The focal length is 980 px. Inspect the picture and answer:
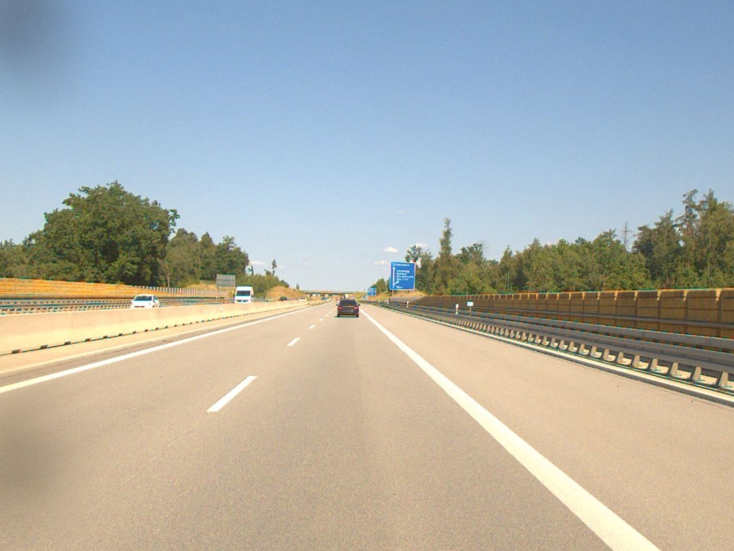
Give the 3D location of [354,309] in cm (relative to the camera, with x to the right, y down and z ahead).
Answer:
(-101, 257, 7686)

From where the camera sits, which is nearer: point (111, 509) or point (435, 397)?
point (111, 509)

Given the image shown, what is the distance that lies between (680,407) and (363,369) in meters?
8.17

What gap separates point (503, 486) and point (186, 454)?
3228 millimetres

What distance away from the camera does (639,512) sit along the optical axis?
715 centimetres

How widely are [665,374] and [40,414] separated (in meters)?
12.1

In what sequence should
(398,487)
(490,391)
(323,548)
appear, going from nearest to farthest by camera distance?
1. (323,548)
2. (398,487)
3. (490,391)

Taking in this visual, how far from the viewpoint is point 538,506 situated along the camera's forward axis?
7420 millimetres

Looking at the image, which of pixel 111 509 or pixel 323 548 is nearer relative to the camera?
pixel 323 548

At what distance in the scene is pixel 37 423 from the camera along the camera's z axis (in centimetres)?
1161

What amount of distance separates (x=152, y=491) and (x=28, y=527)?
1.33 metres

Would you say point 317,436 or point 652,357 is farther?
point 652,357

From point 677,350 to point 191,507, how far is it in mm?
14091

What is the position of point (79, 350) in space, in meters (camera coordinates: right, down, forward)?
(-6.99, 1.74, 23.96)

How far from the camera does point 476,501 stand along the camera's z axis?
754cm

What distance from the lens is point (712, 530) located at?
6592 millimetres

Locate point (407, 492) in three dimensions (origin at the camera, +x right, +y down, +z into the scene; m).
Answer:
(0.32, 1.63, 7.75)

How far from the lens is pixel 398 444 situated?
10325mm

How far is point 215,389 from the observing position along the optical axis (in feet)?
53.6

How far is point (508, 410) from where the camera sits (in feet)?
44.8

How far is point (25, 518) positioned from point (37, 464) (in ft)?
7.63

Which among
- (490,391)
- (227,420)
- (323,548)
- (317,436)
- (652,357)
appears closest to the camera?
(323,548)

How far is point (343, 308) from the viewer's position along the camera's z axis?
76.7m
